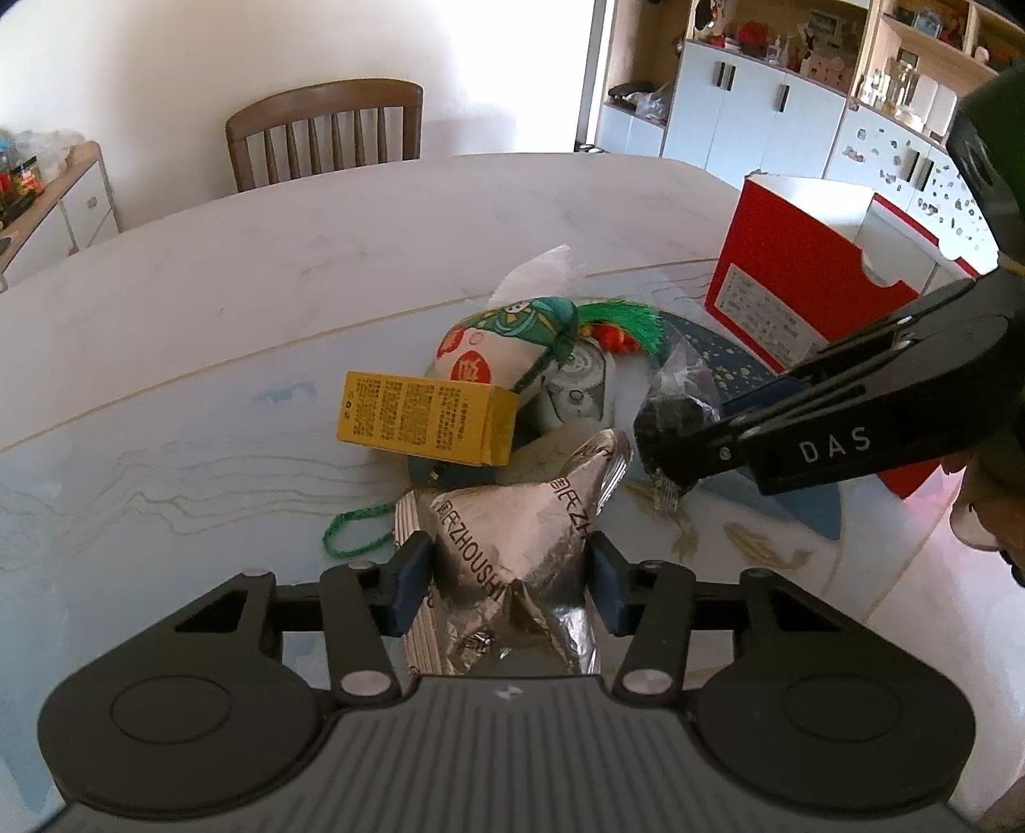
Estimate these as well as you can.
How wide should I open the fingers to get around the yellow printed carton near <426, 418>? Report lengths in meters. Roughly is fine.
0.03 m

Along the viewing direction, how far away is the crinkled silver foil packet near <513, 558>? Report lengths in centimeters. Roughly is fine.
13 cm

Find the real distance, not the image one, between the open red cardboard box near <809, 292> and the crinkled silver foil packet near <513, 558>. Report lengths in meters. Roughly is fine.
0.25 m

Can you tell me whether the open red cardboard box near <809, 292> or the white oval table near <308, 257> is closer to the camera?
the open red cardboard box

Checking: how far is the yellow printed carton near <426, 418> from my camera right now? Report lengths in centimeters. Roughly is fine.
19 cm

